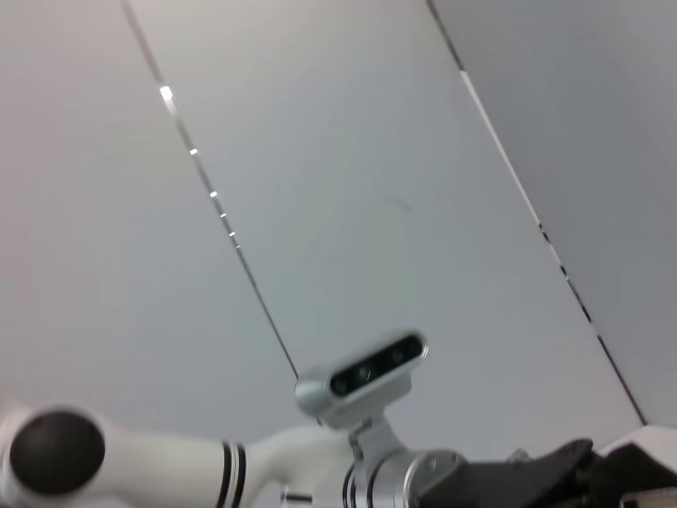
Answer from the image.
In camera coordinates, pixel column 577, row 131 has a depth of 75.1 cm.
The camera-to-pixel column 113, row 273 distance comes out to 83.4 cm.
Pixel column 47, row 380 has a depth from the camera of 80.8 cm.
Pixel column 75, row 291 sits 82.5 cm from the camera.
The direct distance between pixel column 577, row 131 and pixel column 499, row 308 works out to 26.4 cm.
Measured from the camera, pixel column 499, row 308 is 88.9 cm away.
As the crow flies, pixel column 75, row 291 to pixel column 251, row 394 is 26.0 cm.
